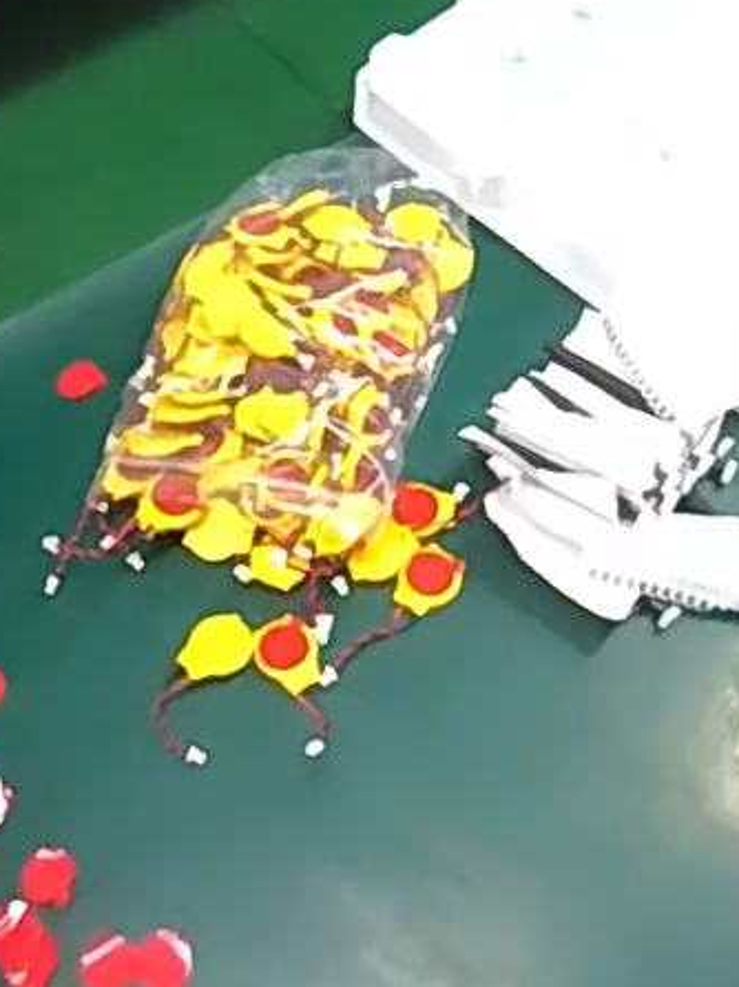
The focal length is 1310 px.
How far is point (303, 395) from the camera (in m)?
0.450
